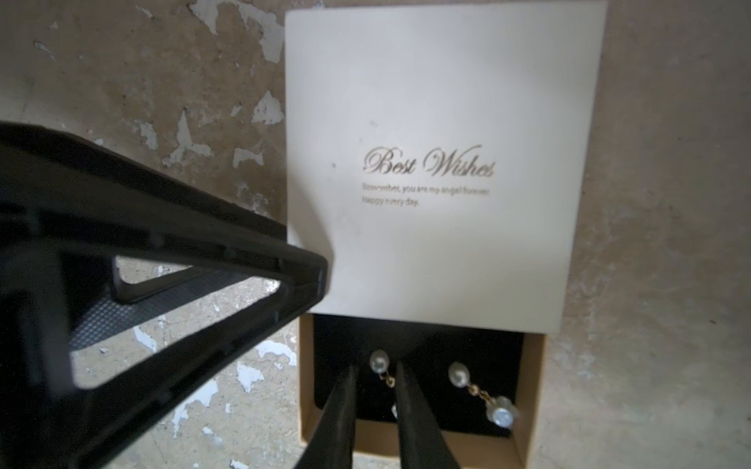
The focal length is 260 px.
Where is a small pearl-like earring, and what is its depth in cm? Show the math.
Position in the image: (502, 412)
Edge pixels: (448, 371), (513, 420)
Size in the image = sqrt((513 - 448)**2 + (420 - 371)**2) = 81 px
True size ~ 3.0 cm
Distance from the camera = focal length * true size / size in the image = 260 * 3.0 / 81 = 9.6 cm
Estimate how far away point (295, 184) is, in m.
0.088
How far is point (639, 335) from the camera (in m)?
0.116
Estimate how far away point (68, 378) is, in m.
0.052
